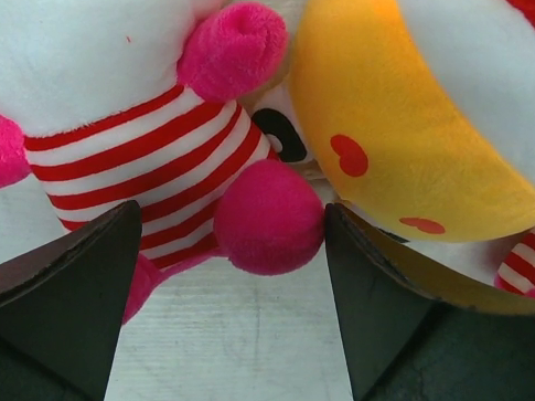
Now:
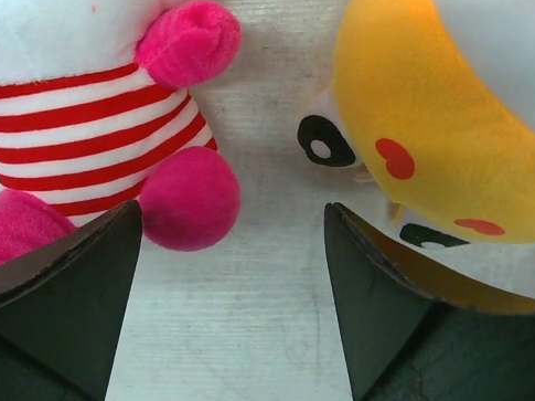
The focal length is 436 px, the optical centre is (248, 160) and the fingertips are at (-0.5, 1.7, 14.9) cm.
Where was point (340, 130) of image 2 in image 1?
[293, 125]
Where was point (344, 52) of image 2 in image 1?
[302, 46]
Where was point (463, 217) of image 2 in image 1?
[409, 215]
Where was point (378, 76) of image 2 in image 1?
[338, 72]
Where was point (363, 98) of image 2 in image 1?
[321, 93]
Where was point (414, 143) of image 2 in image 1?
[369, 140]
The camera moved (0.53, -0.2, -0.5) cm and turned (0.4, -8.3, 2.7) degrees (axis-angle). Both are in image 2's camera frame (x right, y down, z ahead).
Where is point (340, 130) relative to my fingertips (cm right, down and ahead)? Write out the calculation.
Match in image 1: (293, 125)
Lens distortion: small
Corrected for the turn = (293, 125) rotated by (-0.4, 8.3, -2.7) degrees = (357, 124)
Shift in x = 357 - 340 = 17 px
Pixels from centre = 357 - 248 = 109 px
Depth = (focal length × move right - pixels from centre × move ahead) / shift = (436 × 0.53 - 109 × (-0.5)) / 17 = (231.08 - (-54.5)) / 17 = 285.58 / 17 = 16.8 cm
Right of the camera = (x - centre x) × depth / focal length = (340 - 248) × 16.8 / 436 = 3.5 cm
Down from the camera = (y - centre y) × depth / focal length = (130 - 160) × 16.8 / 436 = -1.2 cm
From the fingertips = (right, down, depth) - fingertips = (3.5, -1.2, 16.8) - (-0.5, 1.7, 14.9) = (4.0, -2.9, 1.9) cm
Is that point where the fingertips would close? no
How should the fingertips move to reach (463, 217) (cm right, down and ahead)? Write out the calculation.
Match in image 1: (409, 215)
Lens distortion: small
Corrected for the turn = (409, 215) rotated by (-0.4, 8.3, -2.7) degrees = (488, 212)
Shift in x = 488 - 463 = 25 px
Pixels from centre = 488 - 248 = 240 px
Depth = (focal length × move right - pixels from centre × move ahead) / shift = (436 × 0.53 - 240 × (-0.5)) / 25 = (231.08 - (-120)) / 25 = 351.08 / 25 = 14.0 cm
Right of the camera = (x - centre x) × depth / focal length = (463 - 248) × 14.0 / 436 = 6.9 cm
Down from the camera = (y - centre y) × depth / focal length = (217 - 160) × 14.0 / 436 = 1.8 cm
From the fingertips = (right, down, depth) - fingertips = (6.9, 1.8, 14.0) - (-0.5, 1.7, 14.9) = (7.4, 0.1, -0.9) cm
Is that point where the fingertips would close? no
